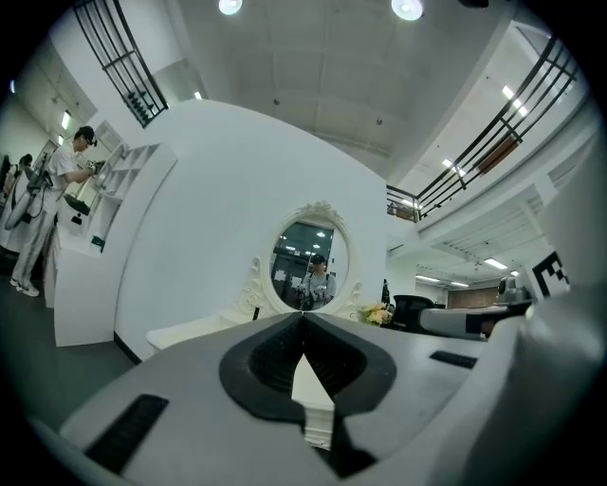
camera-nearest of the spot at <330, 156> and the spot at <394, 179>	the spot at <330, 156>
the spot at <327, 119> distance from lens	146.3 in
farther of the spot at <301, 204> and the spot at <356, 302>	the spot at <301, 204>
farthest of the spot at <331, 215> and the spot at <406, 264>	the spot at <406, 264>
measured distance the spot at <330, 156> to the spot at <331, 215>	23.7 in
